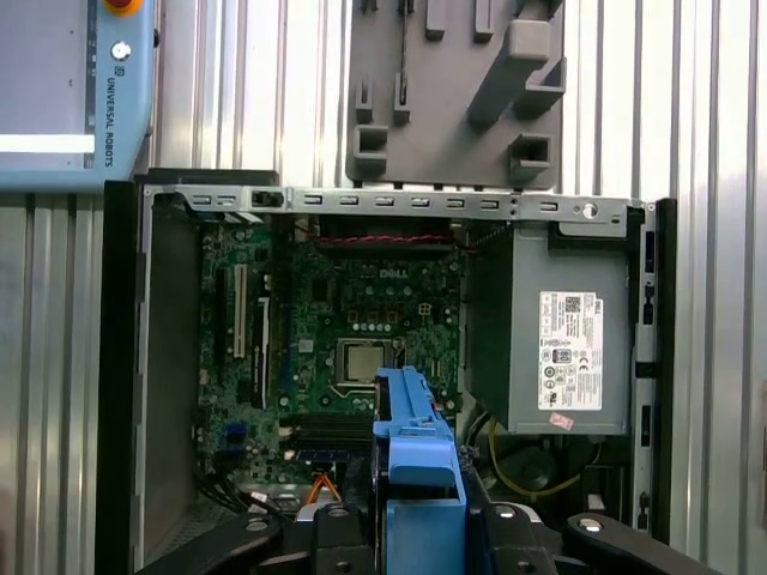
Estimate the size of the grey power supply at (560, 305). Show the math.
Physical span: about 13.4 cm
Endpoints: (560, 227), (560, 433)
Apparent span = 433 - 227 = 206 px
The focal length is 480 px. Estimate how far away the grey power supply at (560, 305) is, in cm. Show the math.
Depth = focal length * physical span / apparent span = 480 * 13.4 / 206 = 31.2 cm
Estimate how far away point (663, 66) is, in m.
0.475
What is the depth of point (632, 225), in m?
0.303
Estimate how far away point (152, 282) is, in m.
0.302
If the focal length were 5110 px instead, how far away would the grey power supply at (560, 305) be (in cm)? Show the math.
Depth = focal length * physical span / apparent span = 5110 * 13.4 / 206 = 332.4 cm
